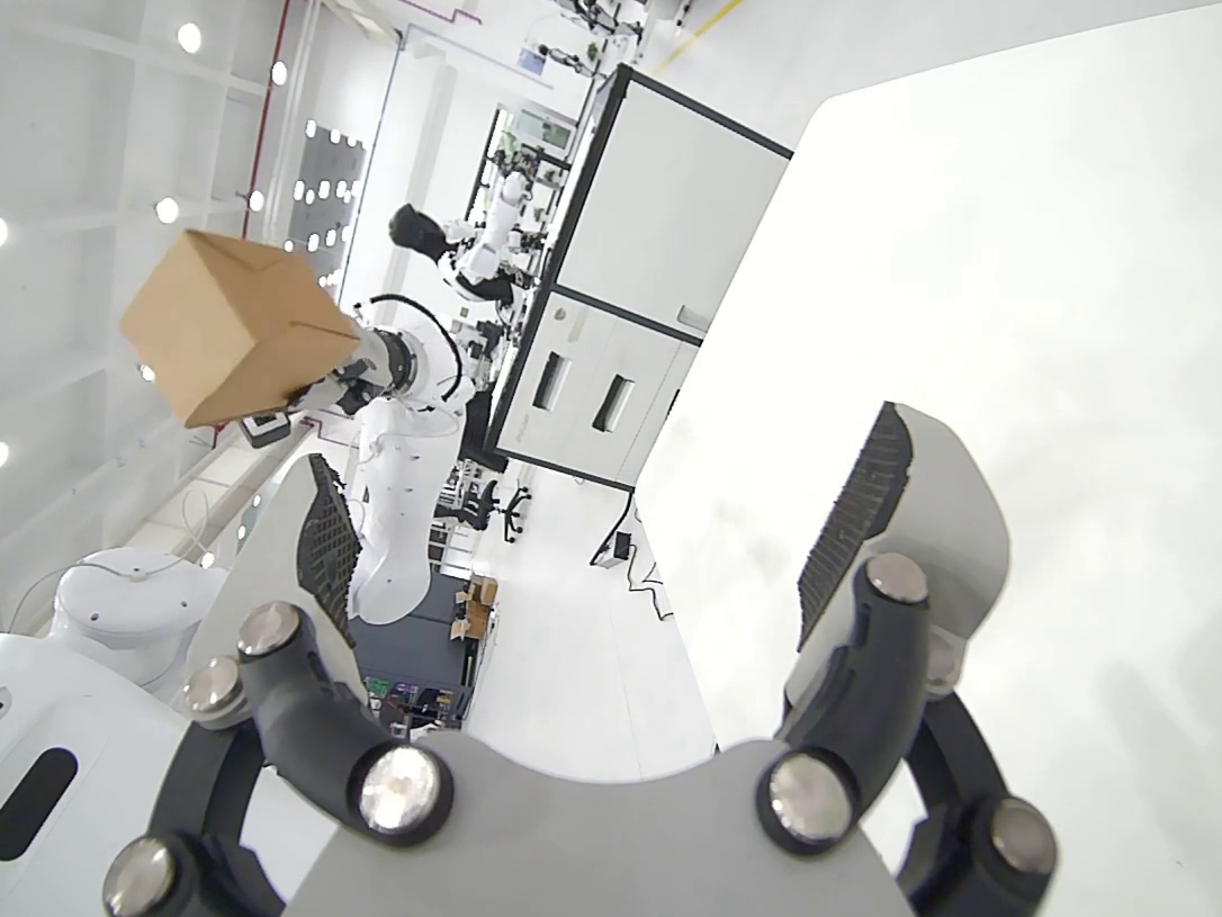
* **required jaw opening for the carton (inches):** 4
